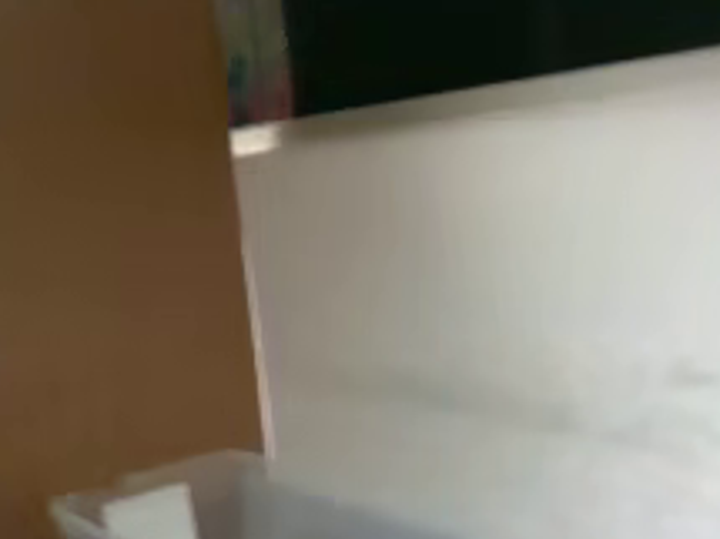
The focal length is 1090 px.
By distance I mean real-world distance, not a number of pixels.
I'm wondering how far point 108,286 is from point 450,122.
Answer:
approx. 369 mm
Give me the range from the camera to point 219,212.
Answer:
approx. 1136 mm
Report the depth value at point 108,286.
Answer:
approx. 1057 mm
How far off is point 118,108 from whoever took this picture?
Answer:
approx. 1056 mm
